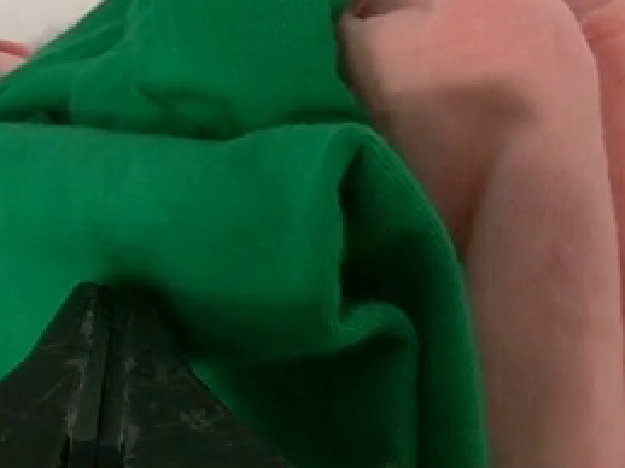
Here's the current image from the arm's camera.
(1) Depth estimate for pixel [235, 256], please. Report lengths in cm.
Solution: Around 12.2 centimetres.
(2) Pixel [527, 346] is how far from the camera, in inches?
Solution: Around 5.1 inches.
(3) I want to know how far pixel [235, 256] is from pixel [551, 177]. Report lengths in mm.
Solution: Around 42 millimetres.
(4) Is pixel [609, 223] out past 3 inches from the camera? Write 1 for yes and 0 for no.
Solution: 1
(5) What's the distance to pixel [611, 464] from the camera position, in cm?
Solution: Around 12.8 centimetres.
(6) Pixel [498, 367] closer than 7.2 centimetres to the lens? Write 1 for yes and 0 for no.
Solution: 0
